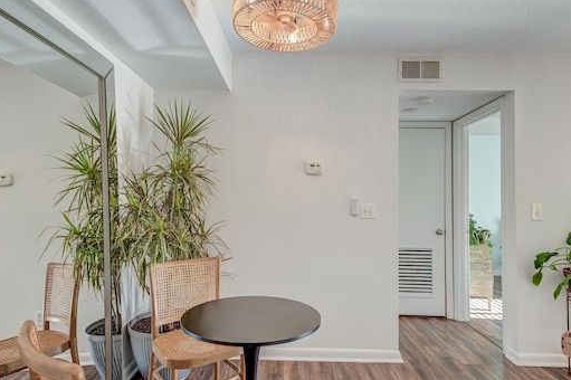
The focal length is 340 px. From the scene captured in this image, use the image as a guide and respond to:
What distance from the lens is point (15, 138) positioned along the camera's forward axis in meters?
1.25

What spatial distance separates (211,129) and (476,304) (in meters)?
3.87

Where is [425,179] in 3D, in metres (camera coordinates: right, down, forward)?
(1.52, -0.11, 3.72)

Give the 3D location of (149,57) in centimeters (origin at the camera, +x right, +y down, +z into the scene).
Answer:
(-85, -82, 212)

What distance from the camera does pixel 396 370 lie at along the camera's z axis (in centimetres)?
241

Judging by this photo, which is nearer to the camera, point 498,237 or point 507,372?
point 507,372

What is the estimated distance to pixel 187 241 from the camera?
2.16 m

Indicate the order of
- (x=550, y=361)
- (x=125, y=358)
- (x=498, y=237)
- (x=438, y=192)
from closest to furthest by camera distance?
(x=125, y=358), (x=550, y=361), (x=438, y=192), (x=498, y=237)

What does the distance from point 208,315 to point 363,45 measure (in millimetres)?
2170

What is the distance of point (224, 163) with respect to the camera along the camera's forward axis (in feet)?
8.71

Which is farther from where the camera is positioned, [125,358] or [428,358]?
[428,358]

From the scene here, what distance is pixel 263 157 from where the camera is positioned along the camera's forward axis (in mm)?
2667

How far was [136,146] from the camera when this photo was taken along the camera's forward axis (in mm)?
2424

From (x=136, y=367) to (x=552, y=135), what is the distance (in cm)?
355

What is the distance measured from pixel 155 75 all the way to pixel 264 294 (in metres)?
1.81

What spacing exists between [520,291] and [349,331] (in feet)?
4.47

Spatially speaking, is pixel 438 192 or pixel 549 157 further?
pixel 438 192

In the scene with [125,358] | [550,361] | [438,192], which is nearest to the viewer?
[125,358]

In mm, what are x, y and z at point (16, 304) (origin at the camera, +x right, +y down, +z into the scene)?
(-1013, 431, 1209)

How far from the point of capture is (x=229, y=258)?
2.59 metres

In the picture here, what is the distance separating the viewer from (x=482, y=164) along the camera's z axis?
5.19m

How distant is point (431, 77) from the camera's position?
8.97 ft

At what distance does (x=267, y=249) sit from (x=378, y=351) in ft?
3.81
